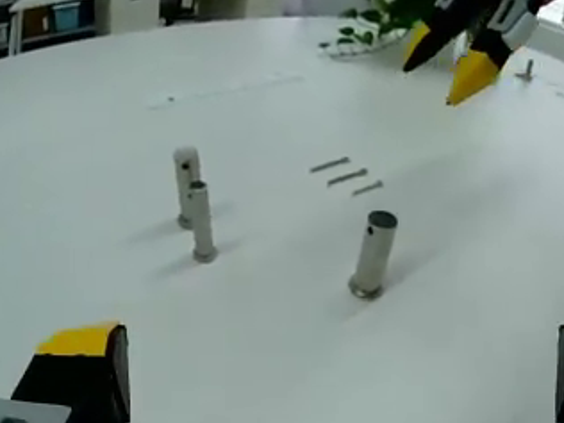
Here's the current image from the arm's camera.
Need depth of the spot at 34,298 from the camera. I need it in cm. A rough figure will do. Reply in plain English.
The spot at 34,298 has a depth from the camera of 23 cm.
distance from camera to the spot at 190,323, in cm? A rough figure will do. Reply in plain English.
The z-distance from the camera to the spot at 190,323 is 24 cm.
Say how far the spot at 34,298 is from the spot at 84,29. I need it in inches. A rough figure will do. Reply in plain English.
The distance of the spot at 34,298 from the spot at 84,29 is about 191 in.
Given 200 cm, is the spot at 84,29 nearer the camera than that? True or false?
False.
